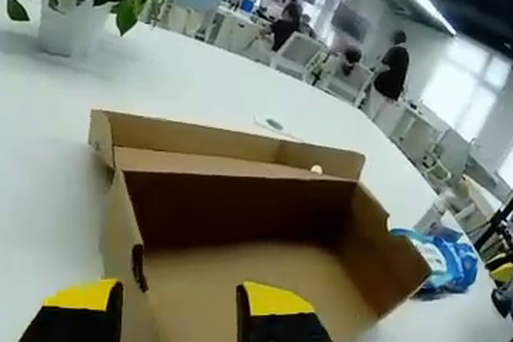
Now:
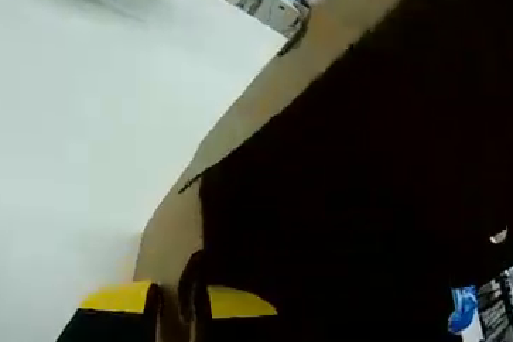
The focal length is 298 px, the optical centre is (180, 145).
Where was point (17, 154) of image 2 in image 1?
[62, 227]
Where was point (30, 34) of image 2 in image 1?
[34, 115]
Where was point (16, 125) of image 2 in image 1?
[52, 202]
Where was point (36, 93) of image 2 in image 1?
[59, 171]
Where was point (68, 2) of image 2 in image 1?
[55, 74]
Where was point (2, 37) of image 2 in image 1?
[10, 122]
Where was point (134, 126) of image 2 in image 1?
hidden
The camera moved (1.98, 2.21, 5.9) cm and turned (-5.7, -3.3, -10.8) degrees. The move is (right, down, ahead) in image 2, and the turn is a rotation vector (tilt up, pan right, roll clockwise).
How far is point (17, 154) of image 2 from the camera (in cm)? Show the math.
Same point in image 1: (62, 227)
Lens distortion: too large to triangulate
Depth ≈ 19.6 cm
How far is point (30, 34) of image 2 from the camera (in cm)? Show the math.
Same point in image 1: (34, 115)
Lens distortion: too large to triangulate
Depth ≈ 30.6 cm
